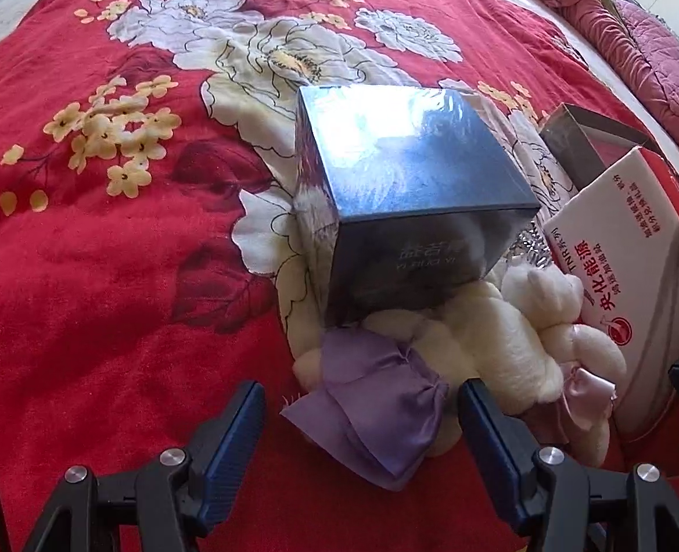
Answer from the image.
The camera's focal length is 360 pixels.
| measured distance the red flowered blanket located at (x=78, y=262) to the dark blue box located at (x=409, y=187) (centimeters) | 13.4 |
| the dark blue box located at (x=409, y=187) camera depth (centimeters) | 10.3 |
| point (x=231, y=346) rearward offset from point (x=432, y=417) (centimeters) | 2.3 |
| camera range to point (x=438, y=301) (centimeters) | 14.5 |
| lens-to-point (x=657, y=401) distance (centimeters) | 12.1 |
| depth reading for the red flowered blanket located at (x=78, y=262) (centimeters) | 12.2 |
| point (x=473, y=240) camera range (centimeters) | 11.8 |
